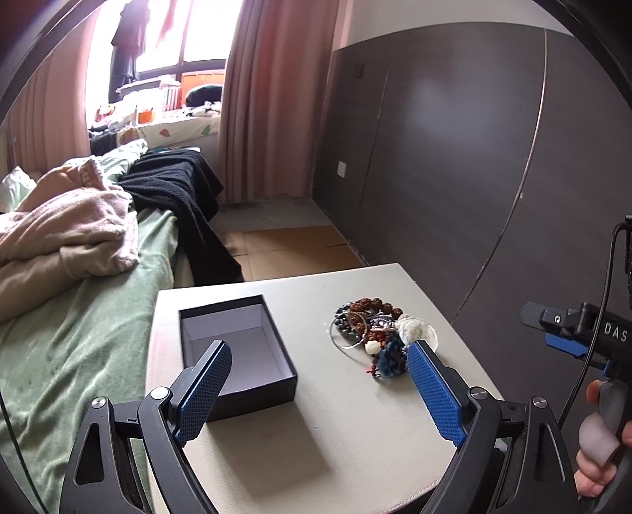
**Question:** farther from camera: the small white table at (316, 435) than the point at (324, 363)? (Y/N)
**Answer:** N.

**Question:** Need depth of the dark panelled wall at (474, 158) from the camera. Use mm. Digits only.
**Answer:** 532

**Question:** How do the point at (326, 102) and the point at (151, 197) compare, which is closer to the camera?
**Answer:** point at (151, 197)

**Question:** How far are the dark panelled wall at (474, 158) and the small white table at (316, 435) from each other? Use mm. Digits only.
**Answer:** 743

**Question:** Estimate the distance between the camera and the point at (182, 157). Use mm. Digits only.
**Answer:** 858

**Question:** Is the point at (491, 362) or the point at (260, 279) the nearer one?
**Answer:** point at (491, 362)

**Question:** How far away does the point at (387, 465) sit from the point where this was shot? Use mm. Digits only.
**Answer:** 178

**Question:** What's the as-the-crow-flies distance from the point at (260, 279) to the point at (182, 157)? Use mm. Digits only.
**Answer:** 660

